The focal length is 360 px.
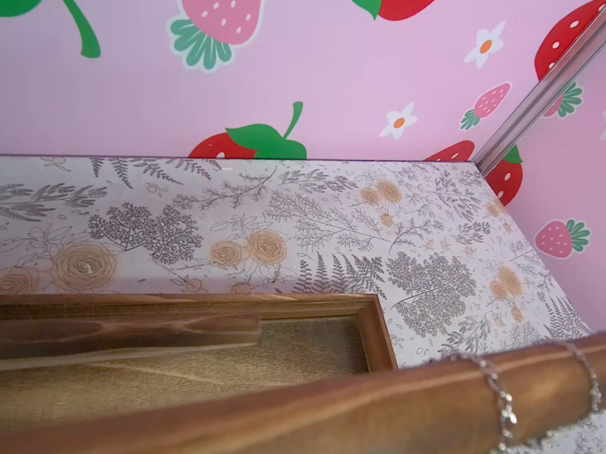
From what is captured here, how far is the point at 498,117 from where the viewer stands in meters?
0.586

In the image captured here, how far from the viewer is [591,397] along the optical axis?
0.069 metres

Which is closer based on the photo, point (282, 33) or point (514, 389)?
point (514, 389)

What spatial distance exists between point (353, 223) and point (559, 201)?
0.402 m

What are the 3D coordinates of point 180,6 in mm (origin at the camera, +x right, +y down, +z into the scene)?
(-91, -161, 311)

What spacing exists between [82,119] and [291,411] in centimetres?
37.5

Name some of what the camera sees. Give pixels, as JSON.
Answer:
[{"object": "necklaces", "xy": [503, 405]}]

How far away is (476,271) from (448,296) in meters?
0.077

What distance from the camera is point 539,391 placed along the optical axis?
0.208 feet

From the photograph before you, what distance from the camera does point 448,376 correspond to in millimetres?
60

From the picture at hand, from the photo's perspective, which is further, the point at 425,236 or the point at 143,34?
the point at 425,236

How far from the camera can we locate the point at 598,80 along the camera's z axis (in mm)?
489

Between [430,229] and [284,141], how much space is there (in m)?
0.223

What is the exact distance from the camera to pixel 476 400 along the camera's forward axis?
57 mm

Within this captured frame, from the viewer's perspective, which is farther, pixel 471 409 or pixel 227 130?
pixel 227 130

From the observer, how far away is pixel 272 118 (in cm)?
42.4

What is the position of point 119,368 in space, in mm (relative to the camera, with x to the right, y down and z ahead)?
(-121, 91, 270)

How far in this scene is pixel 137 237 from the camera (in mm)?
336
